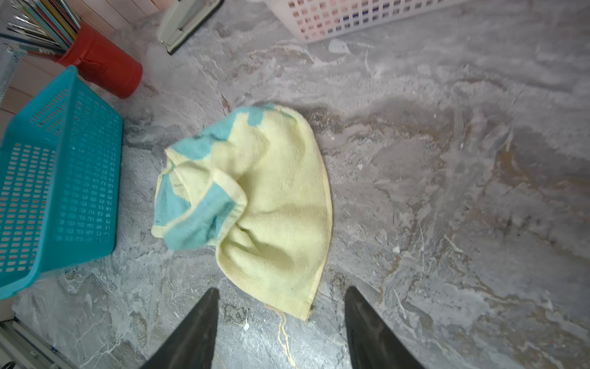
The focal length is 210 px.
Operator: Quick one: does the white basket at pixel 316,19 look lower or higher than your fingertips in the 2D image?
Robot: higher
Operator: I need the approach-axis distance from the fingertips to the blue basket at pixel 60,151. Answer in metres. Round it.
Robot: 0.24 m
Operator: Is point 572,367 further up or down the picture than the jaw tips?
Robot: down
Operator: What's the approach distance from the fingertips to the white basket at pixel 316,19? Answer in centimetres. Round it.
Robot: 24 cm
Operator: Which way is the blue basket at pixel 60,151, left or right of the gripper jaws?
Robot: left
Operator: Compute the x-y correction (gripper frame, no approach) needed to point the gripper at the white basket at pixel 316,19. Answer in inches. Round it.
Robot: 2 in to the right, then 5 in up
